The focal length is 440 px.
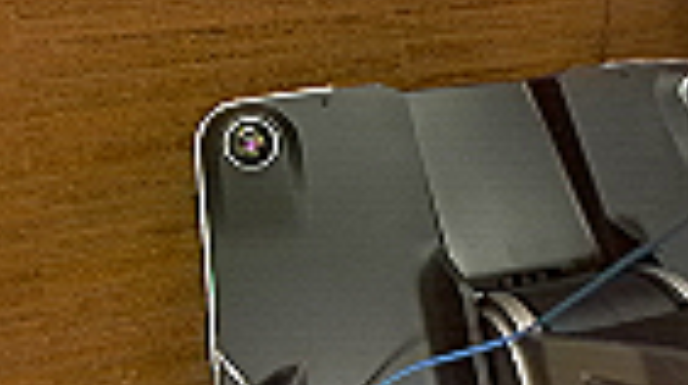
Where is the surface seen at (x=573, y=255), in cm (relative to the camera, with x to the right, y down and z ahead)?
(26.0, 7.2, 48.8)

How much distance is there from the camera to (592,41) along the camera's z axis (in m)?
0.83

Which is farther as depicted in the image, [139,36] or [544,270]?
[139,36]

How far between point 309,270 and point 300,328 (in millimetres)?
55

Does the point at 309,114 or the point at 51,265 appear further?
the point at 51,265

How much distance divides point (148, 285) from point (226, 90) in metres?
0.34

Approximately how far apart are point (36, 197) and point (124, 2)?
33.9 cm

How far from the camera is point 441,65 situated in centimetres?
79.6

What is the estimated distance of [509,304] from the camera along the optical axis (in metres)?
0.36

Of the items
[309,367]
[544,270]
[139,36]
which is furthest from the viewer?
[139,36]

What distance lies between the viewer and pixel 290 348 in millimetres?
413

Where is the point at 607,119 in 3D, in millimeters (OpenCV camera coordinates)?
(314, -87, 513)

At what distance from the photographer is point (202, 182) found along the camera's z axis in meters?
0.44

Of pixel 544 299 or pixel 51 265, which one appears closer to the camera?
pixel 544 299

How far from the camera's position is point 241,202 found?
44.3 centimetres

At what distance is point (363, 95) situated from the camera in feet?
1.59

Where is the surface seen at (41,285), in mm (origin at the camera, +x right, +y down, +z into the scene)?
(-439, 135, 666)

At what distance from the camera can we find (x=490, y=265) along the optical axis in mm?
467

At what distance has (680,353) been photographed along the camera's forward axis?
0.763 feet

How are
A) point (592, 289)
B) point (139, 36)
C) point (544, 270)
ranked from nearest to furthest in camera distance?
point (592, 289) < point (544, 270) < point (139, 36)

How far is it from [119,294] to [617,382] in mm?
651

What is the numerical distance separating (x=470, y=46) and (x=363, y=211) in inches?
20.03

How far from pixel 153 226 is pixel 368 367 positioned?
44.4 centimetres
